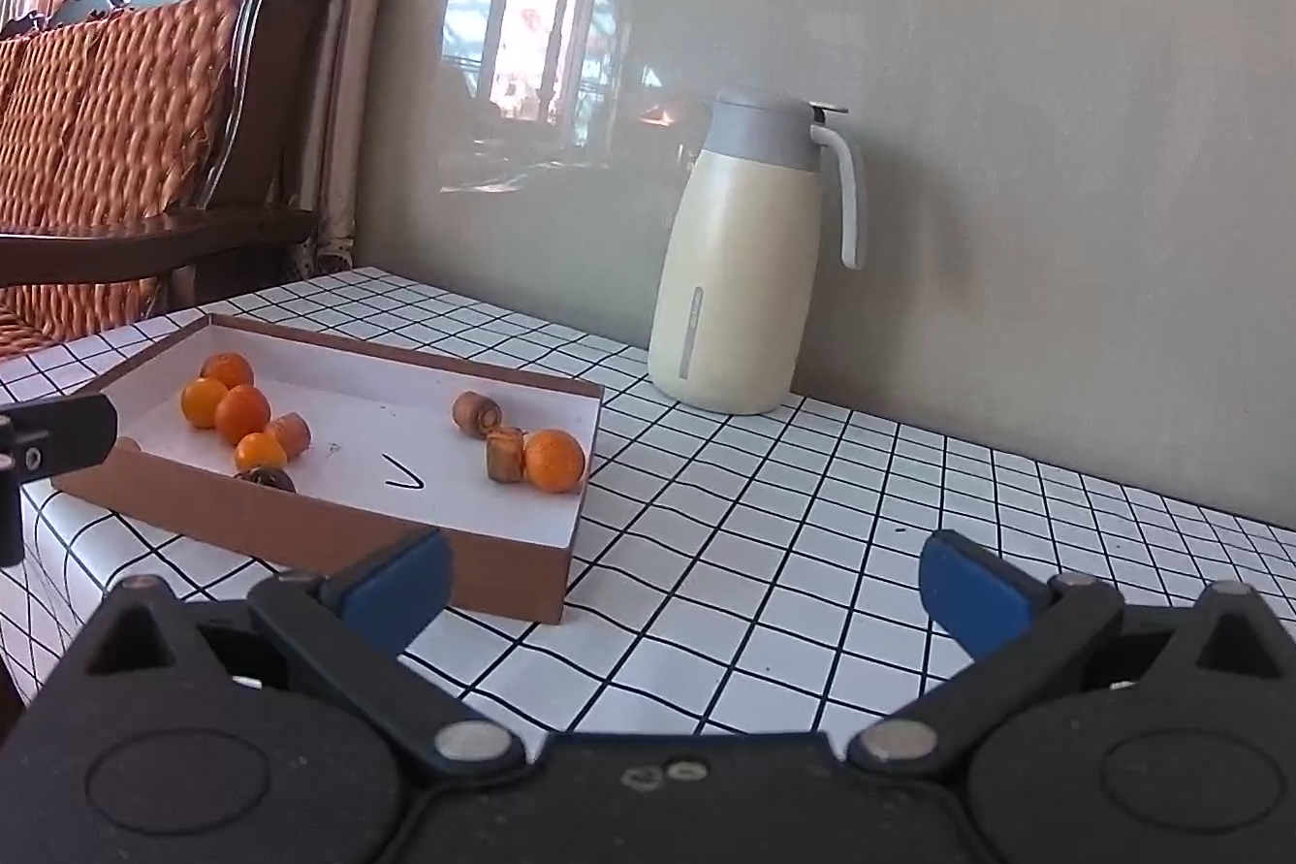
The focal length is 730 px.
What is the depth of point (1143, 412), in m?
0.613
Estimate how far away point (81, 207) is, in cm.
76.9
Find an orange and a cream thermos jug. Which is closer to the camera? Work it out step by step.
Orange: at (552, 456), depth ≈ 43.3 cm
Cream thermos jug: at (735, 294), depth ≈ 58.6 cm
Depths: 43.3 < 58.6
Answer: orange
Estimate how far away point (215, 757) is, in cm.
4.6
